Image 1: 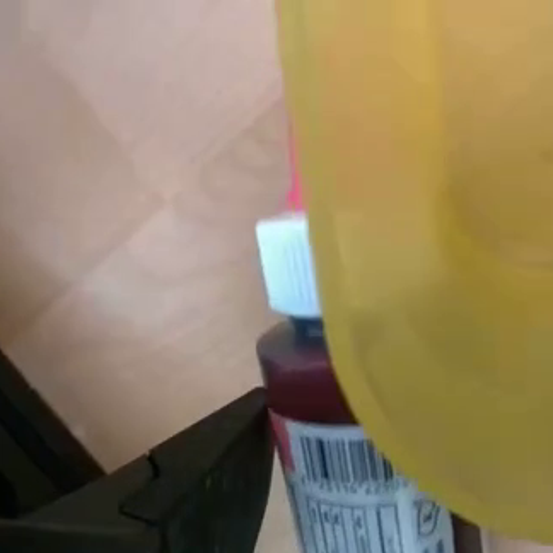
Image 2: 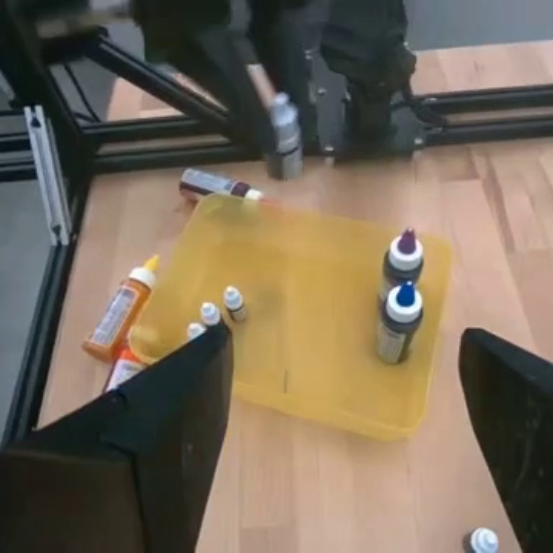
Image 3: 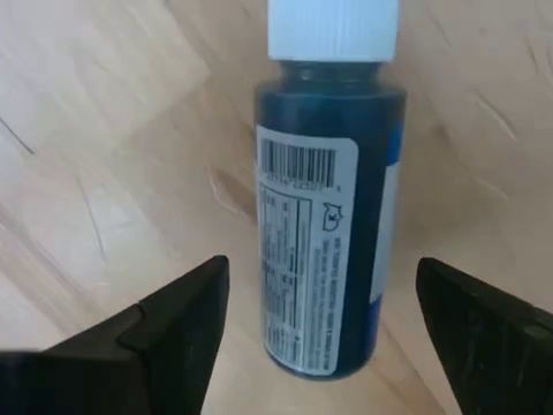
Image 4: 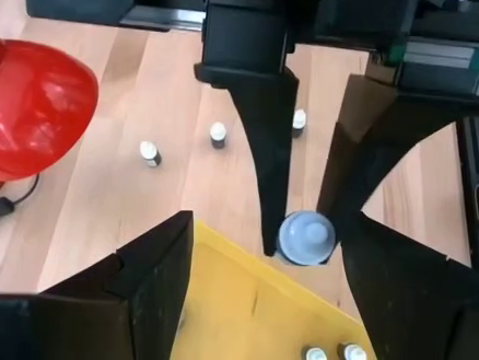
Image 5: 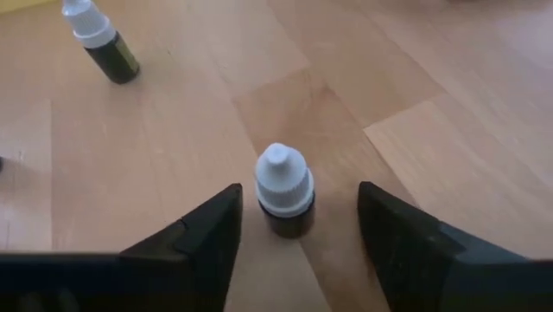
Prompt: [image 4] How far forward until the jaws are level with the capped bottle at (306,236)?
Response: 0.6 cm

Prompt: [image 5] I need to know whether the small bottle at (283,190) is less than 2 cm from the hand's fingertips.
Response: No

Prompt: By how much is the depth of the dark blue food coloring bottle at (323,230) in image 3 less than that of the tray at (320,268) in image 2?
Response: 45.1 cm

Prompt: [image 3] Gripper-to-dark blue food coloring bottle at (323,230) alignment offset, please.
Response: 0.4 cm to the left, 2.2 cm up

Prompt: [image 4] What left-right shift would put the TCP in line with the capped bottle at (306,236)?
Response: 1.6 cm to the right

